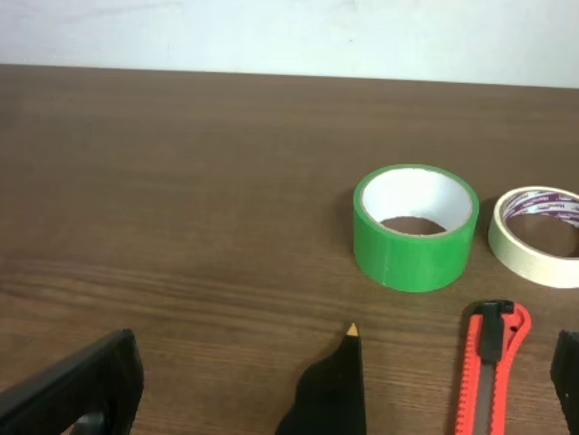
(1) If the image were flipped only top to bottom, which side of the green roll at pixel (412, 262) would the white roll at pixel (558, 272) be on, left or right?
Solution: Right.
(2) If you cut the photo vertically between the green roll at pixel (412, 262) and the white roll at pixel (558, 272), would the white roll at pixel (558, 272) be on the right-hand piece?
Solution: Yes.
